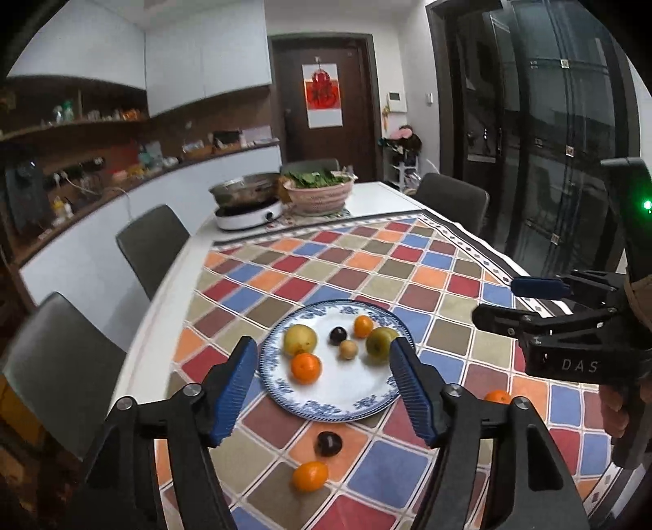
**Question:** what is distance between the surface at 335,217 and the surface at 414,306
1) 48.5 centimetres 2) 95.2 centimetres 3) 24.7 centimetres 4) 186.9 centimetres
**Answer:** 1) 48.5 centimetres

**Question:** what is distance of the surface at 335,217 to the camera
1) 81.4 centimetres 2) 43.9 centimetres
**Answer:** 1) 81.4 centimetres

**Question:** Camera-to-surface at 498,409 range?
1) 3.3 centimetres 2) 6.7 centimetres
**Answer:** 2) 6.7 centimetres

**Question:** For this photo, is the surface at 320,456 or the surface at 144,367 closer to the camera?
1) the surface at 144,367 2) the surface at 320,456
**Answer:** 2) the surface at 320,456

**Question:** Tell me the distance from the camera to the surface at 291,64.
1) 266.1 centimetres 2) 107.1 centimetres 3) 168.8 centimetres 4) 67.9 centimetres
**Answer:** 3) 168.8 centimetres

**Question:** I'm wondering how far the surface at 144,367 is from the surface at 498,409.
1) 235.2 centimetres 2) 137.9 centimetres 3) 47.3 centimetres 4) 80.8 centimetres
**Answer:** 3) 47.3 centimetres

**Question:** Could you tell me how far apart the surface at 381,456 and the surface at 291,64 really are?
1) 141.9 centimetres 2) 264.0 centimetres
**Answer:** 2) 264.0 centimetres

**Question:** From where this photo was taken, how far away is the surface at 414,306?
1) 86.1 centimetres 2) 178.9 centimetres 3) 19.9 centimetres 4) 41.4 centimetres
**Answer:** 4) 41.4 centimetres

